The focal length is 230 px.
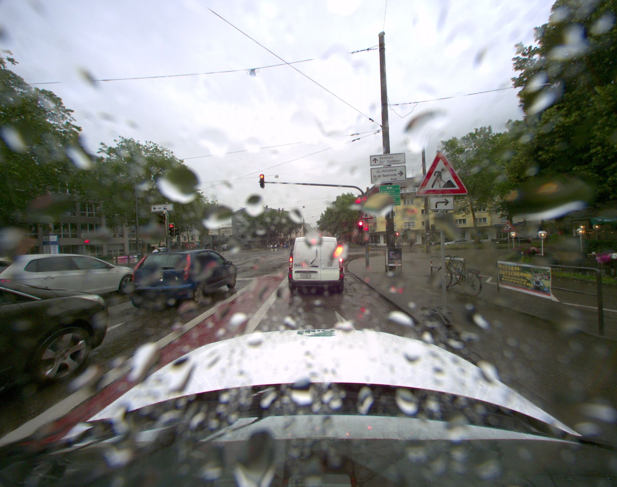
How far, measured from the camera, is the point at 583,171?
1208cm

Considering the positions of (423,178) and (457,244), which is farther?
(457,244)

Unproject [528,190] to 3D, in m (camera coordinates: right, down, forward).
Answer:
(17.14, -4.04, 18.38)

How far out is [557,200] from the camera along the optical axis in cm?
1444

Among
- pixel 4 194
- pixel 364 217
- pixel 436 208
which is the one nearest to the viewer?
pixel 436 208

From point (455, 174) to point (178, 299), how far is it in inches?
247

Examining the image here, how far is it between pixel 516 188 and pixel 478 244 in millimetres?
14880

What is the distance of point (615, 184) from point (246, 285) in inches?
727

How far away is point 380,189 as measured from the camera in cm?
1150

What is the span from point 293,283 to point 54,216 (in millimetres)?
46813

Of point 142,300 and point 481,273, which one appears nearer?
point 142,300

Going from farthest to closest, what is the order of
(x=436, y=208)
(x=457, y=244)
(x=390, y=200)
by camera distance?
(x=457, y=244)
(x=390, y=200)
(x=436, y=208)

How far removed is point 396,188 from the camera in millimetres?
11461

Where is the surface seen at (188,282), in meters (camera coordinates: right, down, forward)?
(-3.03, 0.96, 5.64)

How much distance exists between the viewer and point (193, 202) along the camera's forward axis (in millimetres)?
45577

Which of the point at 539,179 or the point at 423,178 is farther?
the point at 539,179

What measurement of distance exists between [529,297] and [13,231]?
54.7 meters

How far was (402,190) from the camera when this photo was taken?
11386mm

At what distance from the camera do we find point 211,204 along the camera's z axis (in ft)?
240

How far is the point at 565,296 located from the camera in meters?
7.34

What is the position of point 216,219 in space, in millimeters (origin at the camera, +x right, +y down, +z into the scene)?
(-31848, -7466, 76321)

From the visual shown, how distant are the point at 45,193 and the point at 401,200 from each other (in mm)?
47624

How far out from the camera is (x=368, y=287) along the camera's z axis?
8.02m
